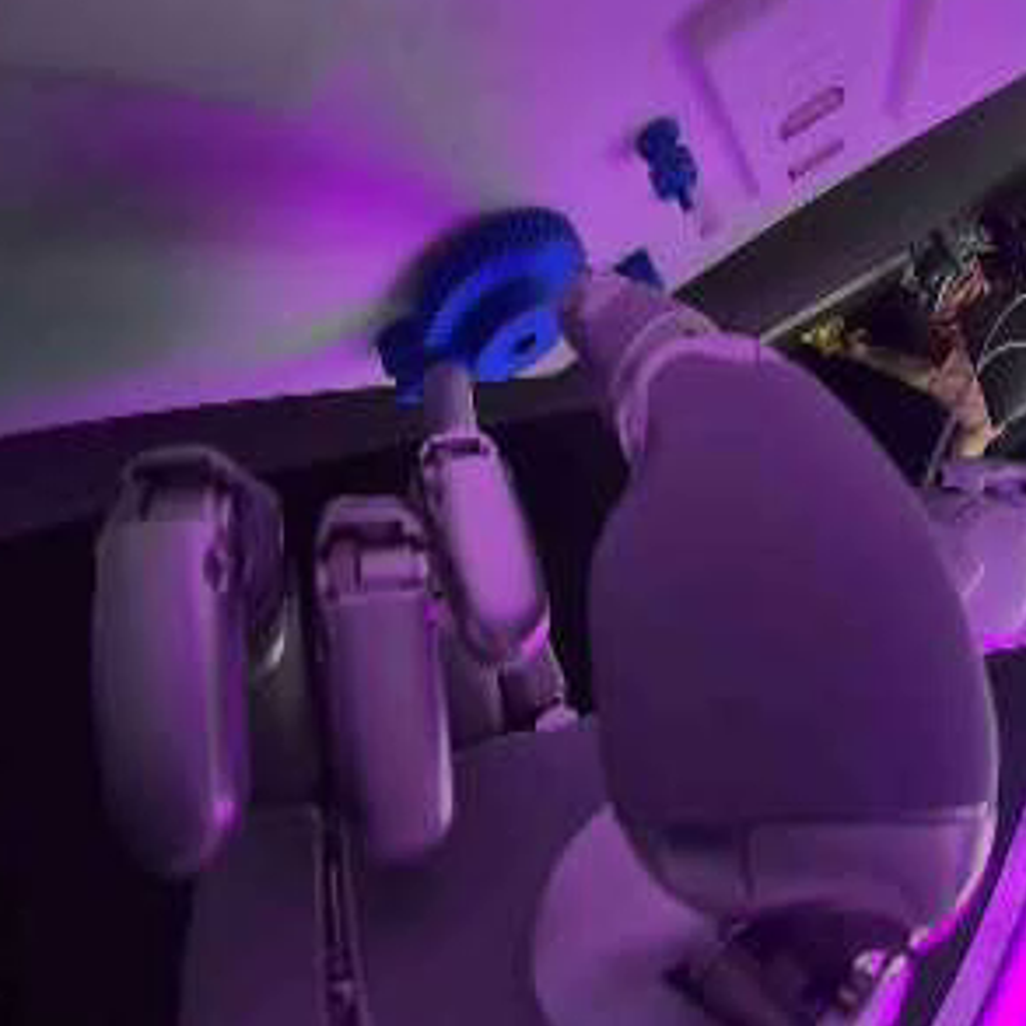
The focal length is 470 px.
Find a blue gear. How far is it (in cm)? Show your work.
Location: (488, 295)
Opposite edges: (390, 369), (580, 243)
Size in the image = √((580 − 390)² + (369 − 243)²) = 228 px
Real size ≈ 7.3 cm
Distance from the camera = focal length × real size ÷ size in the image = 470 × 7.3 ÷ 228 = 15.0 cm
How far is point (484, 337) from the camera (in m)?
0.149
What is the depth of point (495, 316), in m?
0.146
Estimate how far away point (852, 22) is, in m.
0.091
